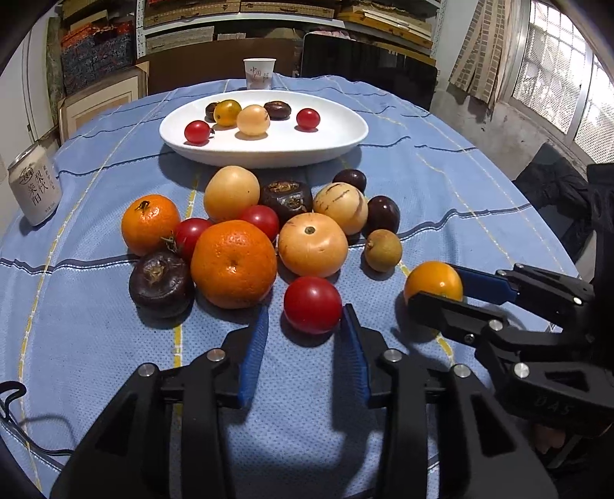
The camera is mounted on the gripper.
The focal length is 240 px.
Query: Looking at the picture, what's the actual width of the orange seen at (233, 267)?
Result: That'd be about 1.7 inches.
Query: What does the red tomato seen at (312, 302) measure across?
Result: 1.1 inches or so.
